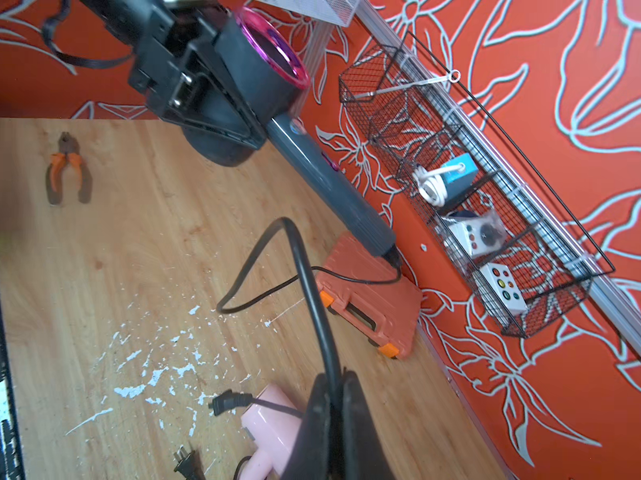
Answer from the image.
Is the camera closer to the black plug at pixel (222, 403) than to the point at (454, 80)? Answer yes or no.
yes
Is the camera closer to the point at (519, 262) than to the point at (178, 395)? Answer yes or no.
no
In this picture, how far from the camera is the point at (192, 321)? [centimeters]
approximately 51.6 cm
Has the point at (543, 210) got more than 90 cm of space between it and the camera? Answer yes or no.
no
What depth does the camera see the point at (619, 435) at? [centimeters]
approximately 47.7 cm
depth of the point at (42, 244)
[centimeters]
approximately 48.4 cm
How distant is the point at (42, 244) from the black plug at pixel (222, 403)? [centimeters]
approximately 39.3 cm
